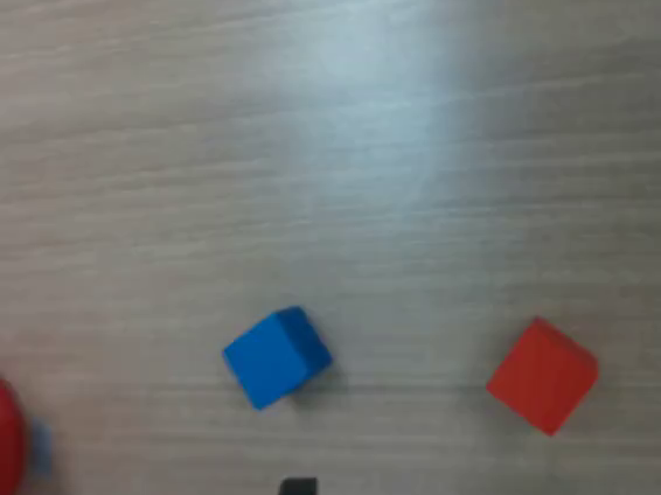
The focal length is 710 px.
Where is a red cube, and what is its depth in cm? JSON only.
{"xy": [545, 374], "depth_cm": 22.3}
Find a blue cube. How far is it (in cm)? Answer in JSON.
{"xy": [273, 358], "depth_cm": 25.1}
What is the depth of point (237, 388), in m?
0.28
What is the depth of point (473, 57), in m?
0.25
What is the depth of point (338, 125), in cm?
26.8
